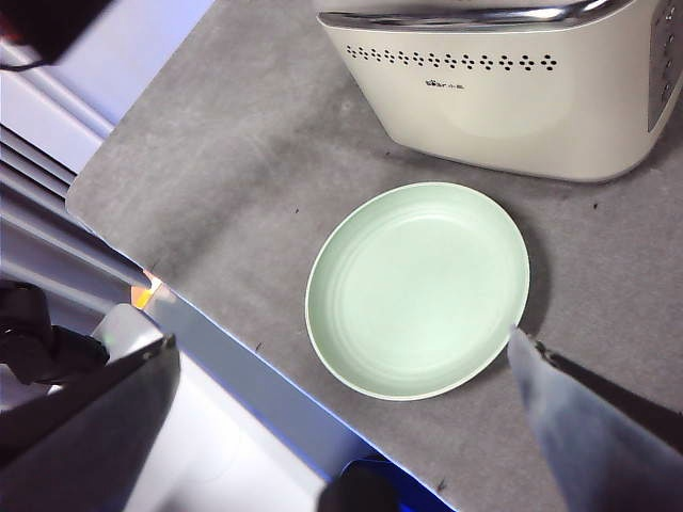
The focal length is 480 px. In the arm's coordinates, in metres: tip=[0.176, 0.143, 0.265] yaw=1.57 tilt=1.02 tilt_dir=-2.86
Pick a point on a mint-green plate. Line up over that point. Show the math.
Mint-green plate: pixel (419, 289)
Spot straight below the gripper: (501, 483)
Gap right in the image ≈ -0.041 m
Gap up in the image ≈ 0.153 m
Image right, in the arm's axes = (cos(yaw), sin(yaw)) = (cos(1.57), sin(1.57)) = (0.001, 1.000)
Image up, in the arm's axes = (-sin(yaw), cos(yaw)) = (-1.000, 0.001)
Move = gap right * image right + gap up * image up = -0.041 * (0.001, 1.000) + 0.153 * (-1.000, 0.001) = (-0.153, -0.041) m
Goal = tip + move = (0.176, 0.143) + (-0.153, -0.041) = (0.023, 0.102) m
Length of the move = sqrt((-0.153)^2 + (-0.041)^2) = 0.158 m
Lined up to begin with (within 0.02 m)? 0.158 >= 0.02, so no
